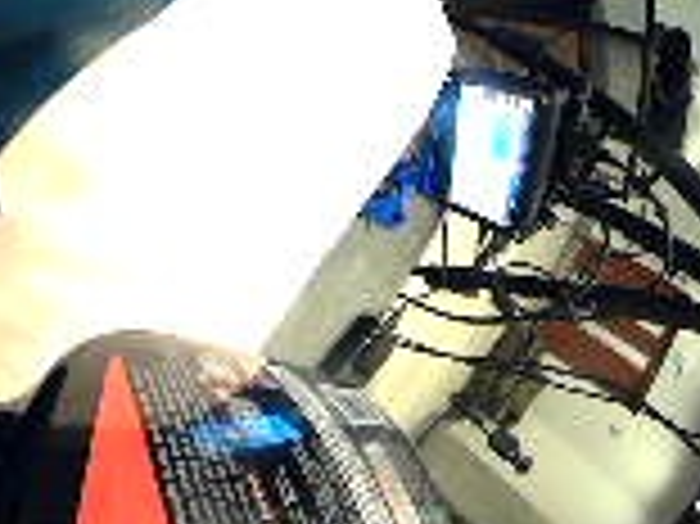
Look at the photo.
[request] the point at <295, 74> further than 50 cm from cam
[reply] No.
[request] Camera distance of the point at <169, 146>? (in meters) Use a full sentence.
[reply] Measured from the camera, the point at <169, 146> is 0.152 m away.
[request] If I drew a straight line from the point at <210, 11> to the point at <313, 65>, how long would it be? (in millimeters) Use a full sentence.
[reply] The distance from the point at <210, 11> to the point at <313, 65> is 70 mm.
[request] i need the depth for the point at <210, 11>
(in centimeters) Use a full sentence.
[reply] The z-distance from the camera to the point at <210, 11> is 13.7 cm.
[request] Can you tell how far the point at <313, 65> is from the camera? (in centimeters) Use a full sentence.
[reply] From the viewpoint of this photo, the point at <313, 65> is 19.2 cm away.
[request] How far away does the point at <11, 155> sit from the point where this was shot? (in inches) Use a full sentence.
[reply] The estimated depth of the point at <11, 155> from the camera is 3.8 in.
